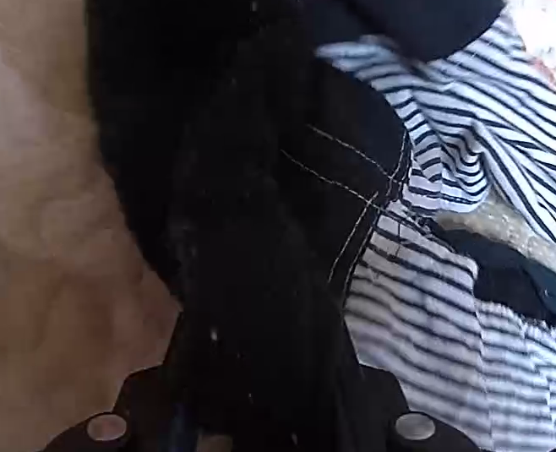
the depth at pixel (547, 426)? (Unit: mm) ~162 mm
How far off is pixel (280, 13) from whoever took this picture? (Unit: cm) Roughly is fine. ~12 cm
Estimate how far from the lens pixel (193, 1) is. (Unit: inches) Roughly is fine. ~5 in
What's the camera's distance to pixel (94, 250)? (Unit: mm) ~136 mm
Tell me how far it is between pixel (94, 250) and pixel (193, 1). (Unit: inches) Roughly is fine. ~3 in
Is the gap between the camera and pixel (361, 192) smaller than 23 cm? Yes
